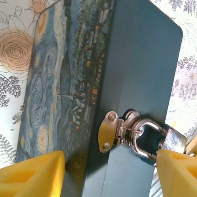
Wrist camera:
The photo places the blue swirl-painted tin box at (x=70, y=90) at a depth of 10 centimetres.
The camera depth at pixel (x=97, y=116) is 8 centimetres.
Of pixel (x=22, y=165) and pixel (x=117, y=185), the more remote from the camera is pixel (x=117, y=185).
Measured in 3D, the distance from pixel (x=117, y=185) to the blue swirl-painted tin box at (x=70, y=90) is 7 centimetres.
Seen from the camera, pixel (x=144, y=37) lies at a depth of 9 centimetres.
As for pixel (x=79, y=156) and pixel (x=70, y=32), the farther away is pixel (x=70, y=32).
